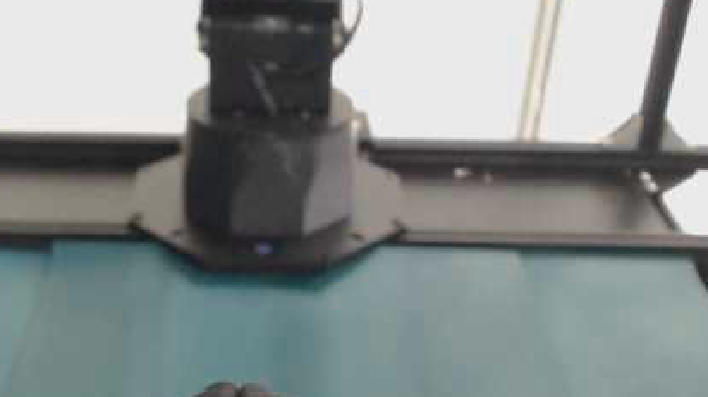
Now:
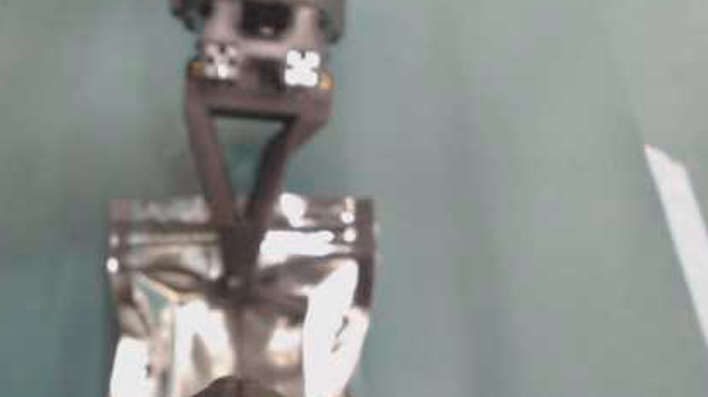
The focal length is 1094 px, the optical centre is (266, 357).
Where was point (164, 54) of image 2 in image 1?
[170, 285]
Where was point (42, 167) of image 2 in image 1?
[59, 361]
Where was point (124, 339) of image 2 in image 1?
out of view
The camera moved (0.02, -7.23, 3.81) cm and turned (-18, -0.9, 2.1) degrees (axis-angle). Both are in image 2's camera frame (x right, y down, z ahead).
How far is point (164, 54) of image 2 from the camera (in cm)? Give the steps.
Same point in image 1: (170, 285)
Lens distortion: small
With the camera's turn undone = (170, 285) rotated by (18, 0.9, -2.1) degrees = (172, -76)
Disparity in y = -76 − 54 = -130 px
Pixels from centre = -76 − 357 = -433 px
Depth = (focal length × move down − pixels from centre × move ahead) ÷ disparity = (1094 × (-7.23) − (-433) × 3.81) ÷ (-130) = (-7909.62 − (-1649.73)) ÷ (-130) = -6259.89 ÷ (-130) = 48.2 cm
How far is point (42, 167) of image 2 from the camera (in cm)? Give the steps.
Same point in image 1: (59, 361)
Lens distortion: small
With the camera's turn undone = (59, 361) rotated by (18, 0.9, -2.1) degrees = (61, 14)
Disparity in y = 14 − 167 = -153 px
Pixels from centre = 14 − 357 = -343 px
Depth = (focal length × move down − pixels from centre × move ahead) ÷ disparity = (1094 × (-7.23) − (-343) × 3.81) ÷ (-153) = (-7909.62 − (-1306.83)) ÷ (-153) = -6602.79 ÷ (-153) = 43.2 cm
